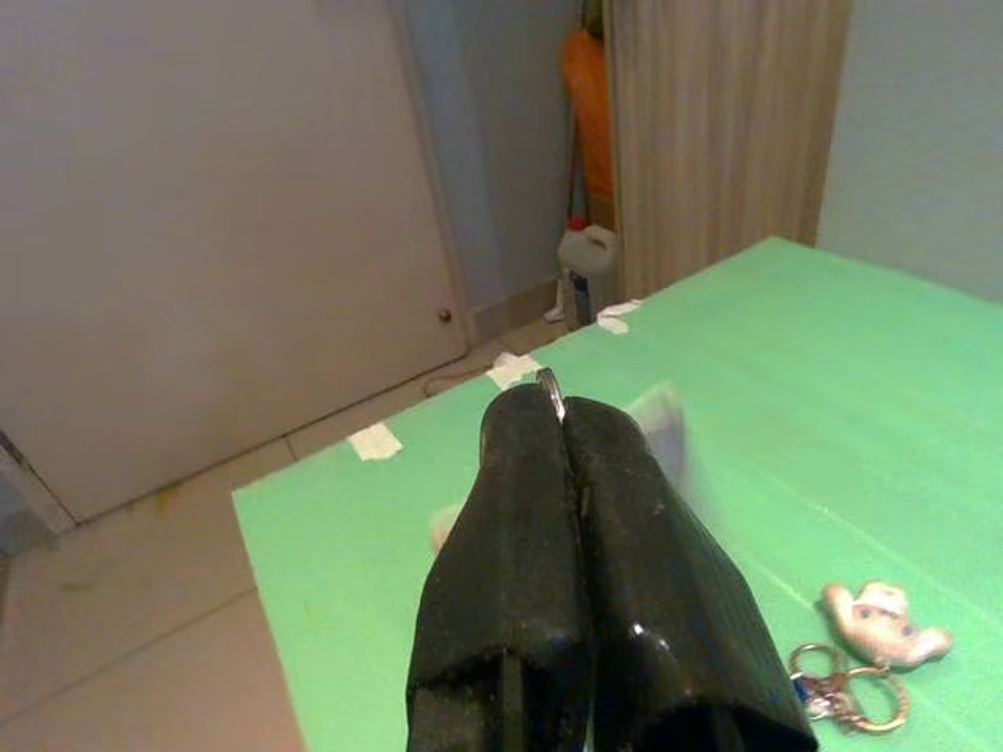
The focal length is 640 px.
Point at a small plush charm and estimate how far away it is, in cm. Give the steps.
Location: (875, 627)
Opposite edges: (858, 651), (905, 599)
Apparent span = sqrt((905 - 858)**2 + (651 - 599)**2) = 70 px
Physical span ~ 3.5 cm
Distance = focal length * physical span / apparent span = 640 * 3.5 / 70 = 32.0 cm
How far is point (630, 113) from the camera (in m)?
0.98
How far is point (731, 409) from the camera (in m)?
0.48
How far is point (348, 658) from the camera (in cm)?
36.1
